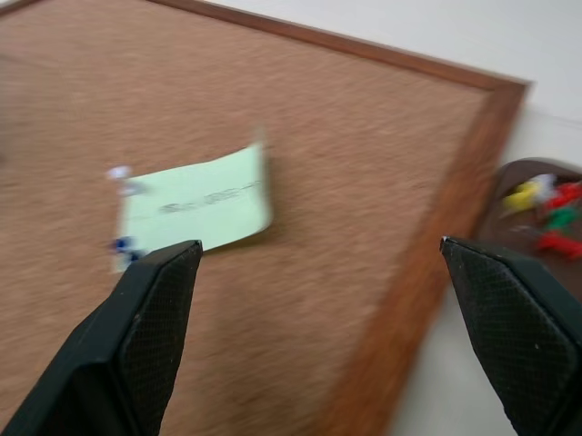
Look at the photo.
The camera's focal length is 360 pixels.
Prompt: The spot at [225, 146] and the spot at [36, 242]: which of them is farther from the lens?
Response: The spot at [225, 146].

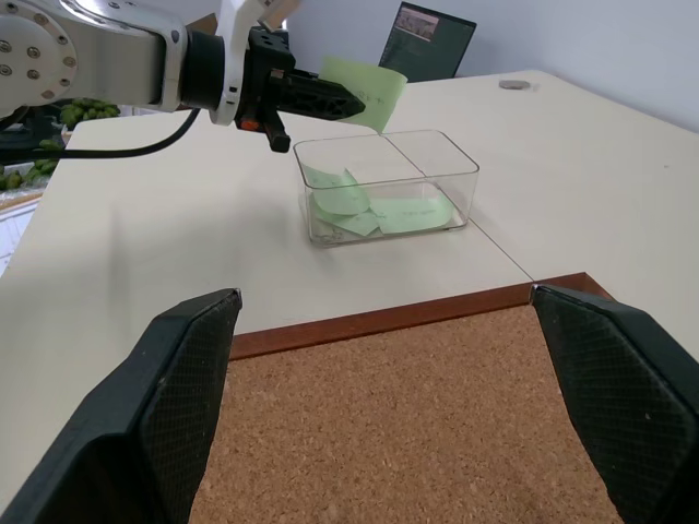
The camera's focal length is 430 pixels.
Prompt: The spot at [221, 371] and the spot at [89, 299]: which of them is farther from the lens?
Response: The spot at [89, 299].

